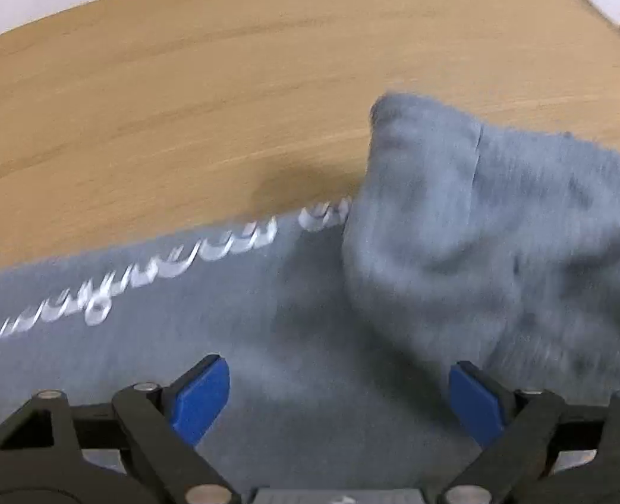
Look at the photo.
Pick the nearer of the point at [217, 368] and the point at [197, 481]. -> the point at [197, 481]
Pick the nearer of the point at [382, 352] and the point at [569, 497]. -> the point at [569, 497]
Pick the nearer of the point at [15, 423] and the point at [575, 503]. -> the point at [575, 503]
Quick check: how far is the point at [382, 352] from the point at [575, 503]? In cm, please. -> approx. 17.7 centimetres
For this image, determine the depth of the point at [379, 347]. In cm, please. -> approx. 22.7 centimetres
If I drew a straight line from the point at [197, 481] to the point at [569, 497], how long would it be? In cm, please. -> approx. 6.0 centimetres
